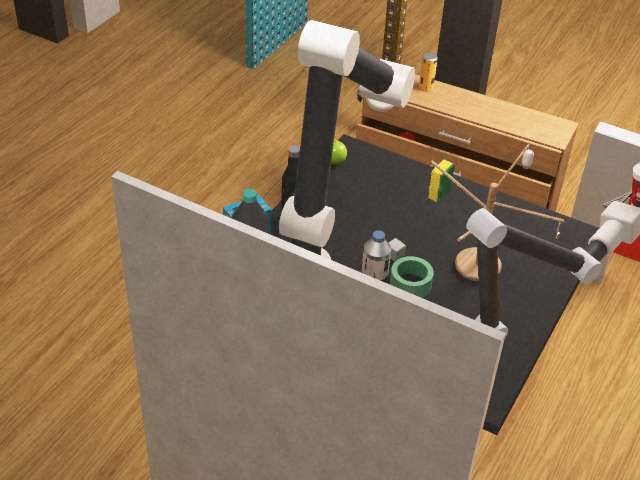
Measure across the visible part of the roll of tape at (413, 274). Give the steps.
Real size ≈ 10.6 cm
Endpoints: (392, 266), (431, 282)
Size in the image = √((431 − 392)² + (282 − 266)²) = 42 px
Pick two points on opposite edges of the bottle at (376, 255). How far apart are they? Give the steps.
Real size ≈ 6.5 cm
Endpoints: (363, 254), (389, 257)
Size in the image = √((389 − 363)² + (257 − 254)²) = 26 px
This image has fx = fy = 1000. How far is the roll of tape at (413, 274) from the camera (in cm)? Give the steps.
Distance = focal length × real size / size in the image = 1000 × 10.6 / 42 = 252.4 cm
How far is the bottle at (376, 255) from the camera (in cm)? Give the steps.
Distance = focal length × real size / size in the image = 1000 × 6.5 / 26 = 250.0 cm
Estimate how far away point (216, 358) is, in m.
2.138
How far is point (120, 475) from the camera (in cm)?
305.6
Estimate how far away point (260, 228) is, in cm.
225.9
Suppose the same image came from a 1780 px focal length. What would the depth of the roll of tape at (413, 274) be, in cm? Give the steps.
Distance = focal length × real size / size in the image = 1780 × 10.6 / 42 = 449.2 cm
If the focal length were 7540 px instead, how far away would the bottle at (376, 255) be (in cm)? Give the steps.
Distance = focal length × real size / size in the image = 7540 × 6.5 / 26 = 1885.0 cm
